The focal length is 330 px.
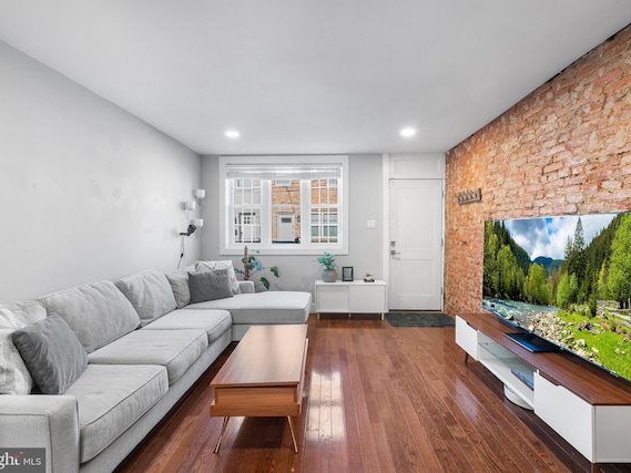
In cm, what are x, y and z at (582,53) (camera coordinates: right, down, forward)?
(177, -121, 213)

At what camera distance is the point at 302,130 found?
384cm

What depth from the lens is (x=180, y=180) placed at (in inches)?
177

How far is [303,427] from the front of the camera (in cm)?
215

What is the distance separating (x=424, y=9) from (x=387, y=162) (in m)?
3.33

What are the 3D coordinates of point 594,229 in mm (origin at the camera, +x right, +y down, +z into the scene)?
(1578, -38, 1814)

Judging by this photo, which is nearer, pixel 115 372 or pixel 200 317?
pixel 115 372

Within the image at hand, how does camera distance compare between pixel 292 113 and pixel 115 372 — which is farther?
pixel 292 113

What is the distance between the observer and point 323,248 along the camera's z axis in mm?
5174

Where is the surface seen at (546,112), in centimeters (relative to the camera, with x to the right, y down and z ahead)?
(185, -100, 259)

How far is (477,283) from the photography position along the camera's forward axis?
3845mm

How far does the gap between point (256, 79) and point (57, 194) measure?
1743mm

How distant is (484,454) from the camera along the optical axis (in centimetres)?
187

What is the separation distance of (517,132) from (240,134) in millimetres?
2998

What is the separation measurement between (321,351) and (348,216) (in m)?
2.25

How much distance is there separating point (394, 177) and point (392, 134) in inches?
44.5

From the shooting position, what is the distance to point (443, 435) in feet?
6.71

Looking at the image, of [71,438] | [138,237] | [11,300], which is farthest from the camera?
[138,237]

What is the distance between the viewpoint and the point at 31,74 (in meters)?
2.31

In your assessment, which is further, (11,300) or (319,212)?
(319,212)

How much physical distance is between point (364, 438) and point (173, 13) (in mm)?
2685

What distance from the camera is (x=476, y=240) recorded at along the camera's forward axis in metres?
3.91

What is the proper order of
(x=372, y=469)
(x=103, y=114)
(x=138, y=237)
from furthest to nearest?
1. (x=138, y=237)
2. (x=103, y=114)
3. (x=372, y=469)
